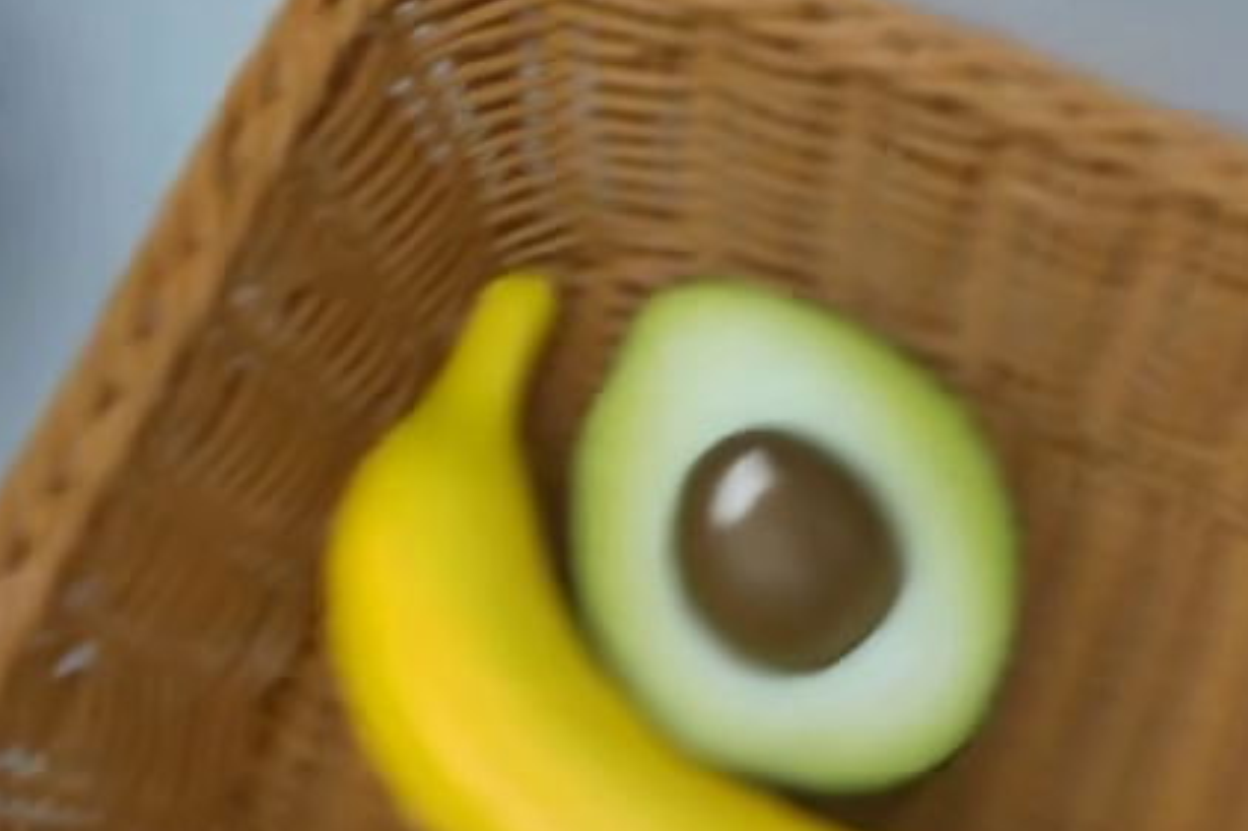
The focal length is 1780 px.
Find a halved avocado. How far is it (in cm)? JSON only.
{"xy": [794, 507], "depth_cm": 26.9}
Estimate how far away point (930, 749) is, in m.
0.274
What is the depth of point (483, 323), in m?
0.321
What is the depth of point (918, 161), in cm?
29.7
